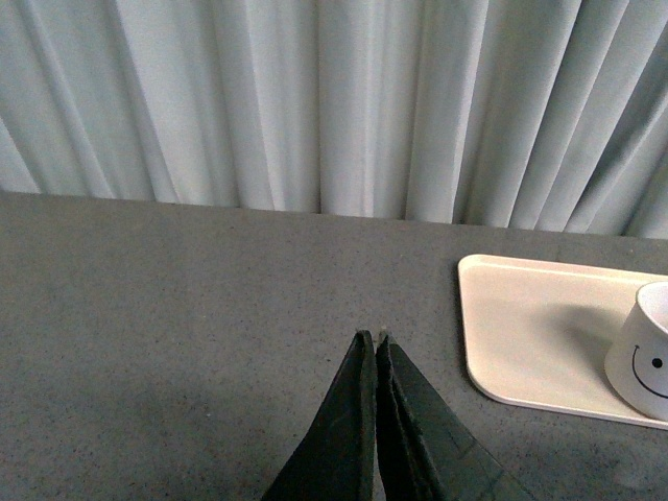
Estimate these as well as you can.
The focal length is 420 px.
Query: How far away from the viewer does the spot at column 71, row 47 sit?
1: 54 centimetres
2: 102 centimetres
Result: 1
Query: Find the depth of the spot at column 349, row 192.
1: 129 centimetres
2: 270 centimetres
3: 62 centimetres
4: 566 centimetres
Result: 3
Query: What's the front-to-back distance from the spot at column 24, row 466 to the spot at column 96, row 55, relative to the camera?
1: 46 centimetres
2: 26 centimetres
3: 14 centimetres
4: 8 centimetres
Result: 2
Query: How much farther into the scene does the spot at column 262, row 55 lie than the spot at column 194, row 315?
1: 8 centimetres
2: 4 centimetres
Result: 1
Query: Compute the depth of the spot at column 111, row 481 in camera coordinates.
1: 29 centimetres
2: 43 centimetres
Result: 1
